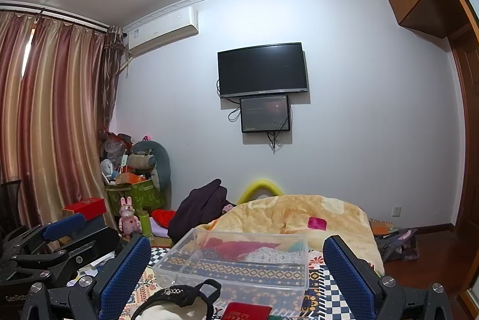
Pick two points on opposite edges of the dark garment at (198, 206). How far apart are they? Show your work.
True size ≈ 38.5 cm
Endpoints: (168, 225), (226, 191)
Apparent size = √((226 − 168)² + (225 − 191)²) = 67 px
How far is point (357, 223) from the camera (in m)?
0.789
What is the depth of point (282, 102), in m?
1.508
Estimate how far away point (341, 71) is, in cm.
137.2
